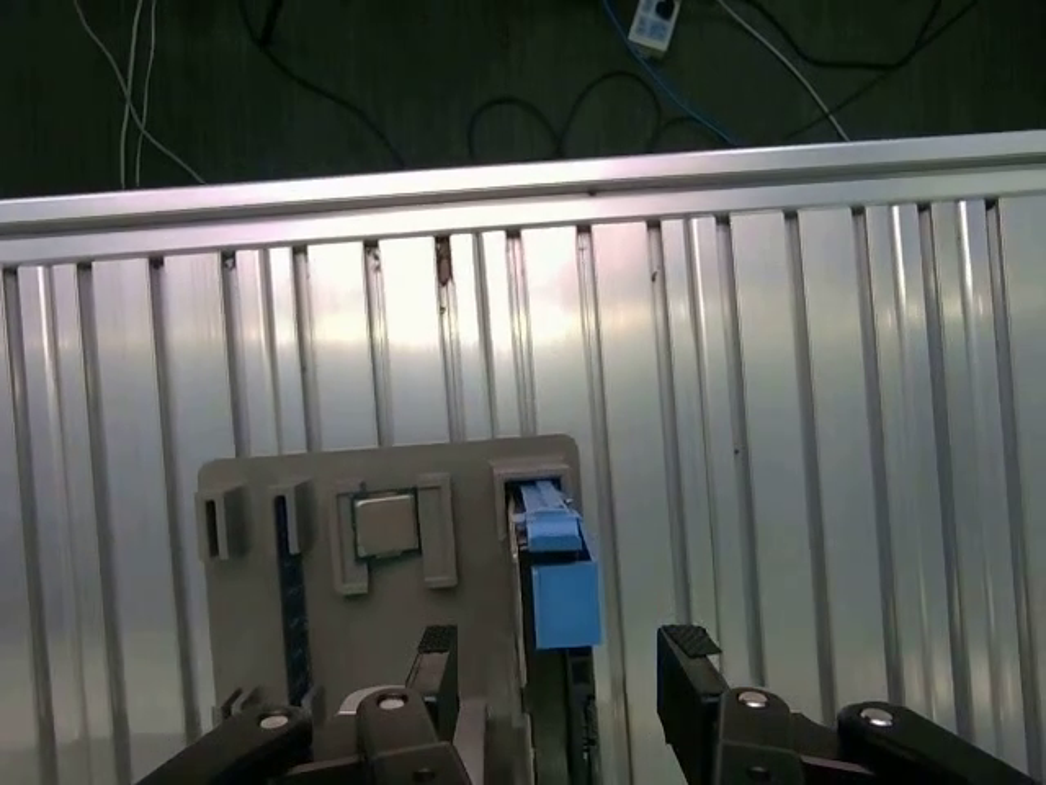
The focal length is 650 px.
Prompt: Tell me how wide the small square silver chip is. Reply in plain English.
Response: The true width of the small square silver chip is 3.1 cm.

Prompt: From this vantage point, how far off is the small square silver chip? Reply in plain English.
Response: Measured from the camera, the small square silver chip is 34.5 cm away.

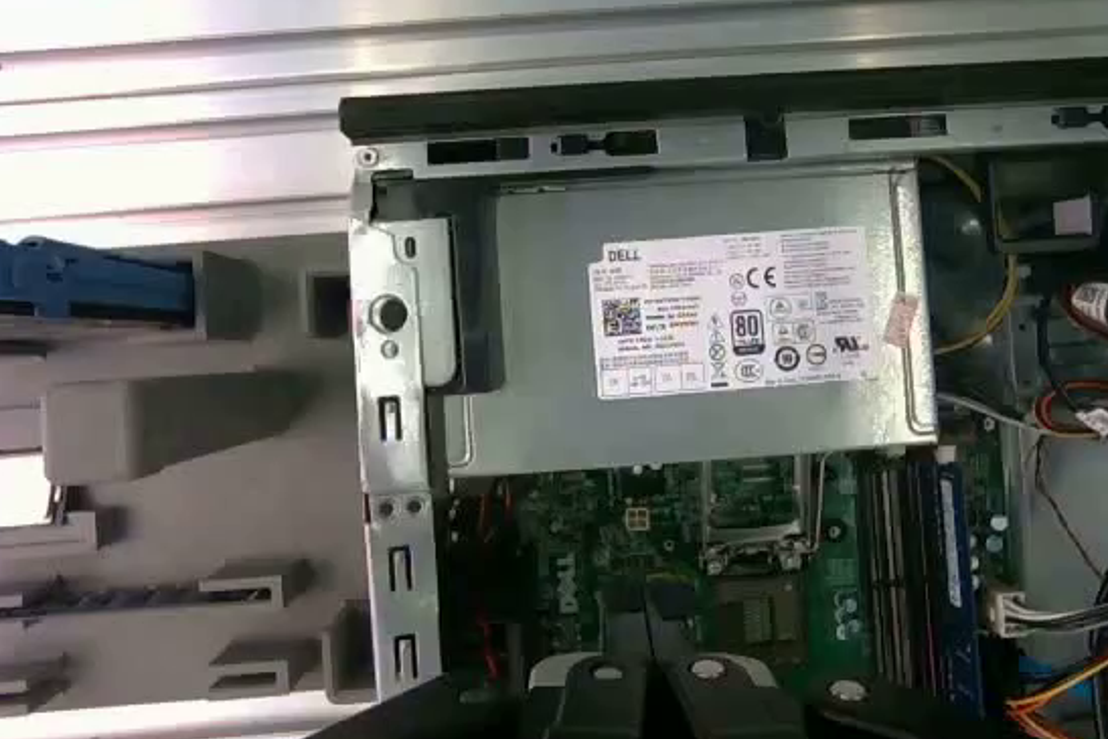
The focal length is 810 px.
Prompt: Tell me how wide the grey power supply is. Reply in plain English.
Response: The true width of the grey power supply is 10.8 cm.

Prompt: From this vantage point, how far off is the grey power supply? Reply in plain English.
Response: Measured from the camera, the grey power supply is 22.0 cm away.

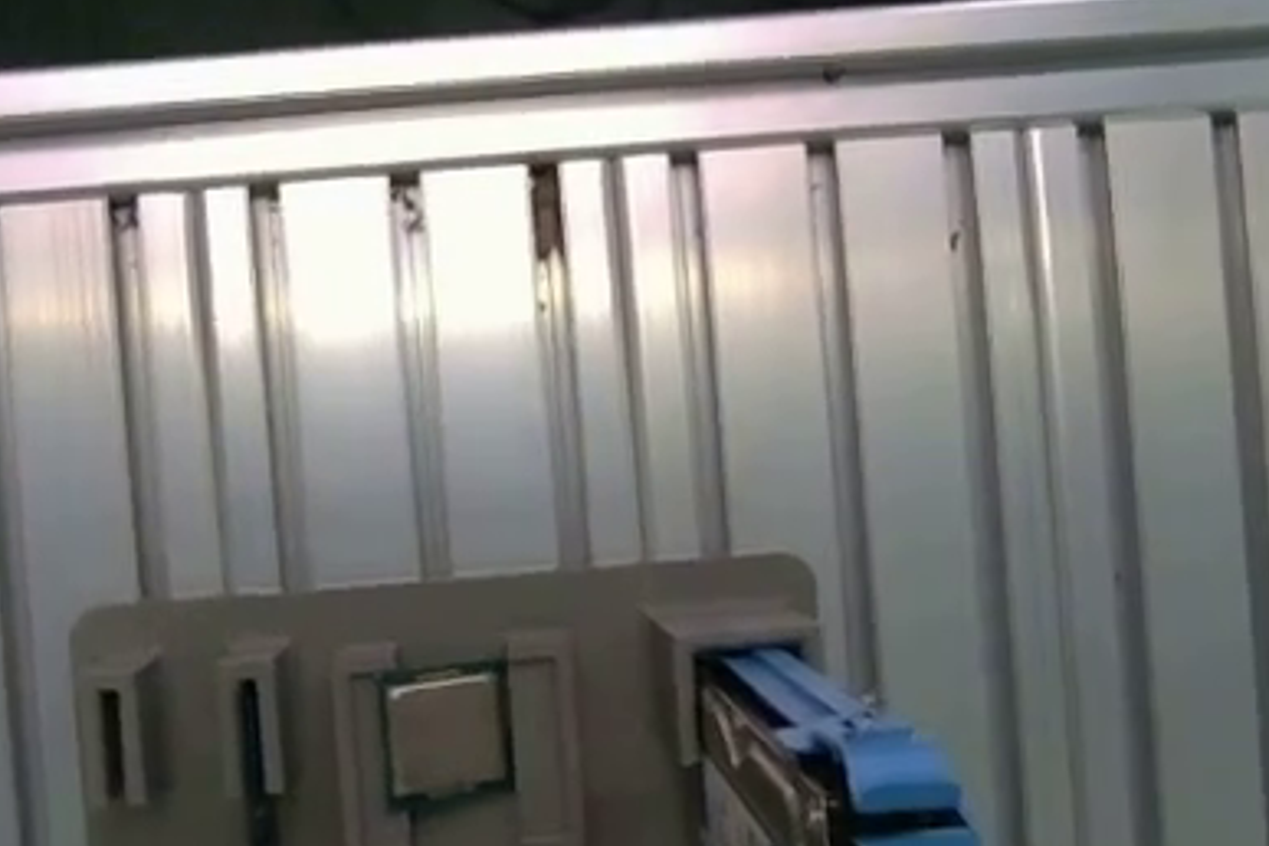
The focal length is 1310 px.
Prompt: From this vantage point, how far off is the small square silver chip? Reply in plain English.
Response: Measured from the camera, the small square silver chip is 35.3 cm away.

